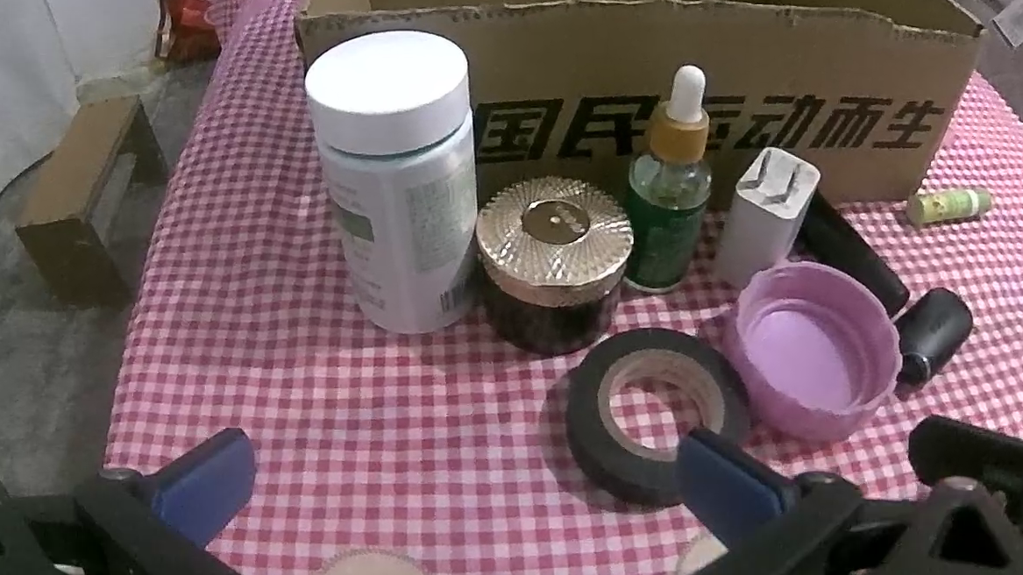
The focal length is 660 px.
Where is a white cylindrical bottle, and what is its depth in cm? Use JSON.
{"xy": [389, 97], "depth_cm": 18.6}
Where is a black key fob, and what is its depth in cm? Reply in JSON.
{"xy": [934, 327], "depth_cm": 23.2}
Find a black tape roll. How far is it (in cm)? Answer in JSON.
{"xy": [637, 473], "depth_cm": 20.2}
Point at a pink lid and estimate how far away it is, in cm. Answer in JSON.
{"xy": [813, 343], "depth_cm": 24.4}
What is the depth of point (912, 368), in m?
0.224
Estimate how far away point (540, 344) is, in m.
0.248
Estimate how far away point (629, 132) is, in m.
0.258
